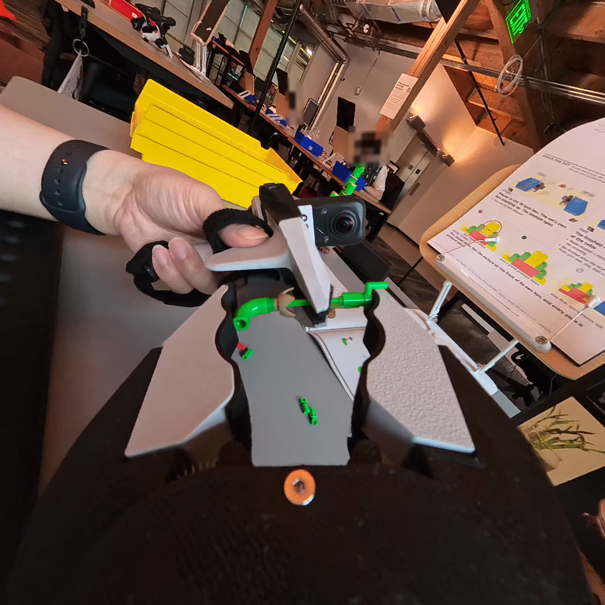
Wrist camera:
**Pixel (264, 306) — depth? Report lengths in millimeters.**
130 mm

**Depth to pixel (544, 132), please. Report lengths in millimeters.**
4759 mm

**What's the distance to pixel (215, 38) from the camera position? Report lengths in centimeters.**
487.0 cm

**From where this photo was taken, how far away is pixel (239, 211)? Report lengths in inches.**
6.5 in

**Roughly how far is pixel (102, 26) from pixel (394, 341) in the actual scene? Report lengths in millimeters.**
1748 mm

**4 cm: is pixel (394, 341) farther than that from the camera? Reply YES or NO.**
YES

